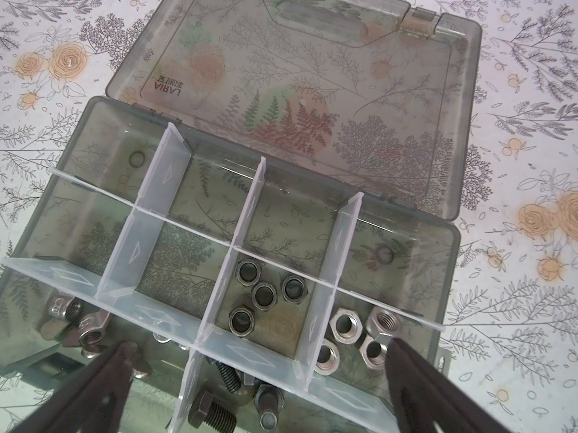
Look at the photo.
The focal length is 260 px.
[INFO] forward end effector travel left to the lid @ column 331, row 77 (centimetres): 23
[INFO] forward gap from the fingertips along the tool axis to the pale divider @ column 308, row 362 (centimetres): 5
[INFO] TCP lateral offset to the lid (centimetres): right: 7
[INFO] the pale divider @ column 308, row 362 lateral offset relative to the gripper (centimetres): right: 3
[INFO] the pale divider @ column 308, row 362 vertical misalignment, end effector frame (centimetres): down: 7
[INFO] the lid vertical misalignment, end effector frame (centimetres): up: 8
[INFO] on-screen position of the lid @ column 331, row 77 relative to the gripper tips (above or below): above
